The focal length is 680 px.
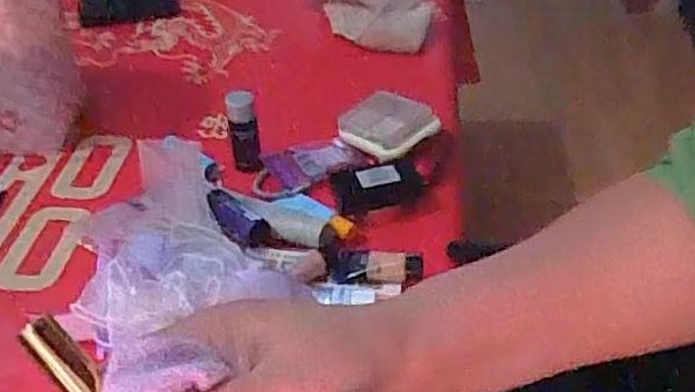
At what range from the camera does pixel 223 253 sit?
0.446m

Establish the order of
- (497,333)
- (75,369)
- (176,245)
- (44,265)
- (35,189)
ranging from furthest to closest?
(35,189) → (44,265) → (176,245) → (497,333) → (75,369)

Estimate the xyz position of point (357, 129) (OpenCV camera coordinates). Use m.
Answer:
(0.009, -0.055, 0.562)

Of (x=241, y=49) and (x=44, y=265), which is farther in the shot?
(x=241, y=49)

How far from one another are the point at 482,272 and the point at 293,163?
29.2cm

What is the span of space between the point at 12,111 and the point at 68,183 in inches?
2.87

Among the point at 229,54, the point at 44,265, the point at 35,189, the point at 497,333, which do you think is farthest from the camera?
the point at 229,54

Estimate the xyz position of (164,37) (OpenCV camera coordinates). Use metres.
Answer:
(-0.197, -0.171, 0.740)

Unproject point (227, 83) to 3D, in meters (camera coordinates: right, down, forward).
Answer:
(-0.129, -0.122, 0.742)

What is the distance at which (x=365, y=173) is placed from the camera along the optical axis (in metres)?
0.522

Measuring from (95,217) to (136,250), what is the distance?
12.1 centimetres

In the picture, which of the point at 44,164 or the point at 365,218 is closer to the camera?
the point at 365,218

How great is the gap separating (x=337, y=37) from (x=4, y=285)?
0.423m

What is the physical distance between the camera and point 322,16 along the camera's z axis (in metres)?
0.791

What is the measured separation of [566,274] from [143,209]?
0.346 m

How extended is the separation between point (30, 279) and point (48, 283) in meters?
0.015

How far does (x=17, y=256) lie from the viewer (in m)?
0.510

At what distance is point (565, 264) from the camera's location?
0.994 ft

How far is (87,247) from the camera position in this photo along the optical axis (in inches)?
19.92

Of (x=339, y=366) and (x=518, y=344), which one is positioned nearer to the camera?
(x=339, y=366)

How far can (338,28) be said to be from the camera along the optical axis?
2.470ft

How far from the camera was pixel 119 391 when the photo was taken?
215 millimetres

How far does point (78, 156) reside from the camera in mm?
589
